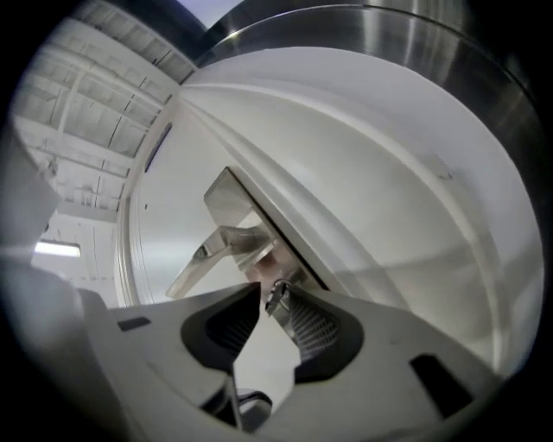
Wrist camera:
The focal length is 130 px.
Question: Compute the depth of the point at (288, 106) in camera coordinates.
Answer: roughly 108 mm

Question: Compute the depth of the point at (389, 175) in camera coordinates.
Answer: roughly 69 mm

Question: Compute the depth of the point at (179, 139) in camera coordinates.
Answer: roughly 343 mm

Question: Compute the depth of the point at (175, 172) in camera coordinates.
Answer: roughly 298 mm

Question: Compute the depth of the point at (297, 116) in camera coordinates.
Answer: roughly 103 mm

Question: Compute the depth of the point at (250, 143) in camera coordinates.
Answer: roughly 141 mm

